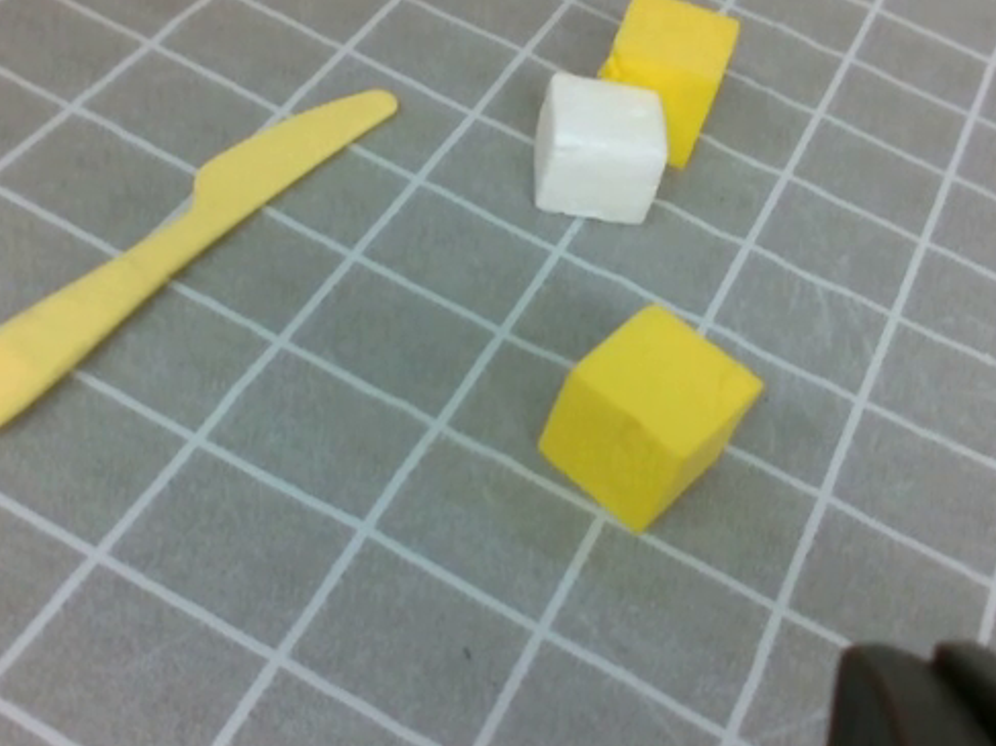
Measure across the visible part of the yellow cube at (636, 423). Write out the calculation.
Real size ≈ 4.9 cm
Edge pixels: (581, 488), (706, 342)
Size in the image = √((706 − 581)² + (488 − 342)²) = 192 px
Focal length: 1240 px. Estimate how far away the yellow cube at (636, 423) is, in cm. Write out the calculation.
Depth = focal length × real size ÷ size in the image = 1240 × 4.9 ÷ 192 = 31.6 cm
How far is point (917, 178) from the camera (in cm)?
42.3
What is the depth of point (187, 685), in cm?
27.2
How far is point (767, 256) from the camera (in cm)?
38.8
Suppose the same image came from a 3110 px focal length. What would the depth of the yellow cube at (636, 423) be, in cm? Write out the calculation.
Depth = focal length × real size ÷ size in the image = 3110 × 4.9 ÷ 192 = 79.4 cm
